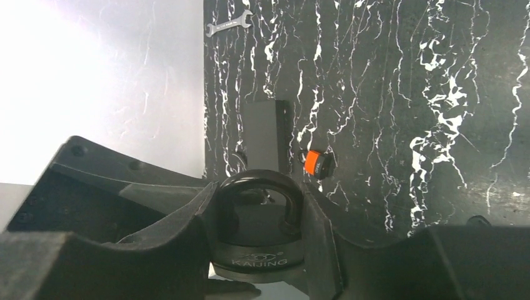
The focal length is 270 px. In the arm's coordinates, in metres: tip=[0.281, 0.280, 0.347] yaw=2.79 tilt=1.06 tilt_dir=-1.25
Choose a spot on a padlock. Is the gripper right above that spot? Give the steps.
Padlock: at (258, 249)
Where the gripper would land: (262, 187)
Error right in the picture ≈ 0.010 m
Error up in the picture ≈ -0.029 m
Picture right, in the arm's axes = (cos(yaw), sin(yaw)) = (cos(2.79), sin(2.79)) = (-0.939, 0.344)
Picture up, in the arm's axes = (-sin(yaw), cos(yaw)) = (-0.344, -0.939)
Move = error right * picture right + error up * picture up = 0.010 * (-0.939, 0.344) + (-0.029) * (-0.344, -0.939) = (0.001, 0.031) m
Goal = tip + move = (0.281, 0.280) + (0.001, 0.031) = (0.282, 0.311) m
Length of the move = sqrt(0.001^2 + 0.031^2) = 0.031 m
Lined up (within 0.02 m)? 0.031 >= 0.02, so no
